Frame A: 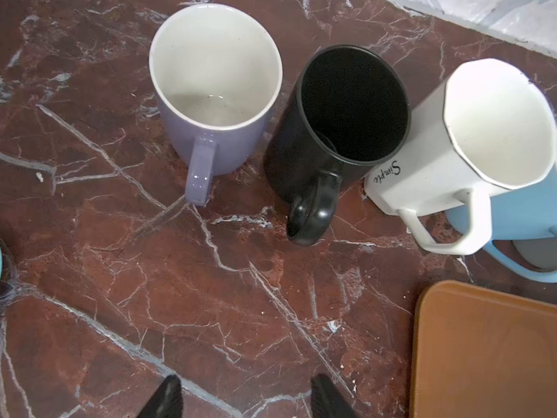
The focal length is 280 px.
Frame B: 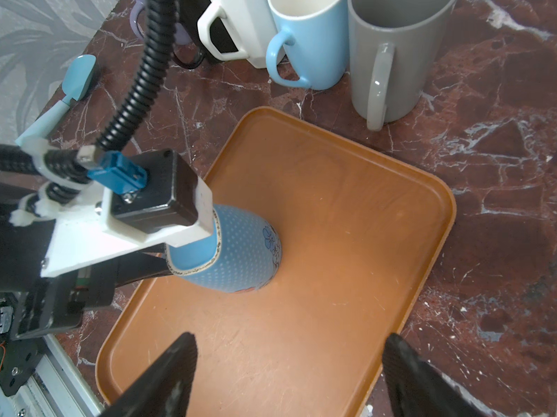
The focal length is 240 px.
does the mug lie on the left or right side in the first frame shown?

right

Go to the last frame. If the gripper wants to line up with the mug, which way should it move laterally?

right

